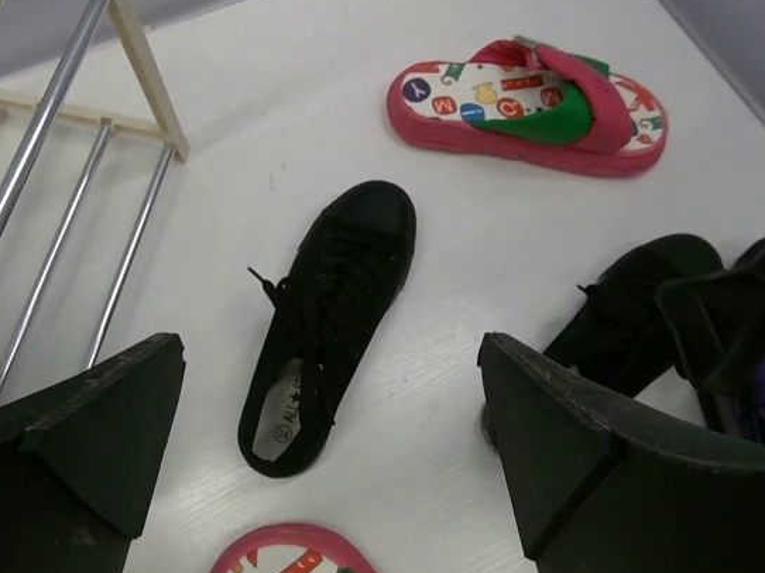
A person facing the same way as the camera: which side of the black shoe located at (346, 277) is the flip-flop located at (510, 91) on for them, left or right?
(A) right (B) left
A
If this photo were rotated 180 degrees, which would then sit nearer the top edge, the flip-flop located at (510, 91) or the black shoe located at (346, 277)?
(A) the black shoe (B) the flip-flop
A
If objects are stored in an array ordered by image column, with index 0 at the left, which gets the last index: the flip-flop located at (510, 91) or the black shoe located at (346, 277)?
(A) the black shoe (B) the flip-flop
B
